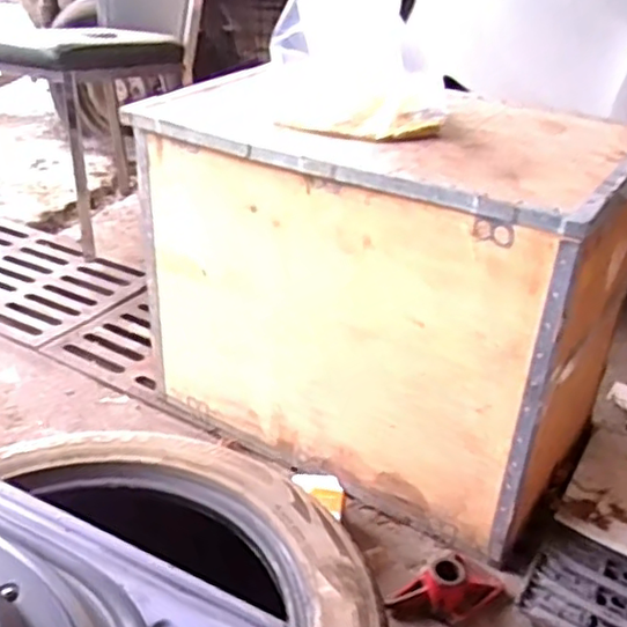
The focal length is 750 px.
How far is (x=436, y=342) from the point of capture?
0.978 metres

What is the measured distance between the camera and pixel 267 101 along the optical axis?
1.120 m

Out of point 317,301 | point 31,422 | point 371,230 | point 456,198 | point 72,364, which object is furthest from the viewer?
point 72,364

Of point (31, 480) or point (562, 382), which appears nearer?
point (31, 480)

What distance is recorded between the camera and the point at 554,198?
848 mm

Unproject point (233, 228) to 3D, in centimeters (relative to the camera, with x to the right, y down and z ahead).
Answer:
(-11.5, -12.1, 109.4)

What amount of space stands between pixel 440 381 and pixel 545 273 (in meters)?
0.231

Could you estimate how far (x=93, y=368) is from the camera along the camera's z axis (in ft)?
4.857

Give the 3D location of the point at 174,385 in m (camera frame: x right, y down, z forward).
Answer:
(-0.248, 0.130, 1.345)

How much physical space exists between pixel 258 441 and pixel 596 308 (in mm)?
586

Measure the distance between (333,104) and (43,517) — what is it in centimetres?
67.5

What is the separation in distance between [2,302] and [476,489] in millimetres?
1165

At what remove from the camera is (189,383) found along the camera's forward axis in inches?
52.10

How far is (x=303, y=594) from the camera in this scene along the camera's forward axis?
772mm

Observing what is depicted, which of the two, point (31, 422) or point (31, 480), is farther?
point (31, 422)

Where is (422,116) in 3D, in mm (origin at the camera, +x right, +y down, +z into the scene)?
(151, -270, 1046)

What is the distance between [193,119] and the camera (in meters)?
1.129

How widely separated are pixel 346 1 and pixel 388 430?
1.187 meters

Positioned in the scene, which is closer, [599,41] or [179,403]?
[179,403]

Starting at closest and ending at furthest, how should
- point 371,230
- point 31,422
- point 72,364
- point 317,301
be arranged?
point 371,230, point 317,301, point 31,422, point 72,364

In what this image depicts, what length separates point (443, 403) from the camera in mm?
1013

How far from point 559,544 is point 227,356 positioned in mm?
585

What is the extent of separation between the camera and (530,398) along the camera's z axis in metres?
0.917
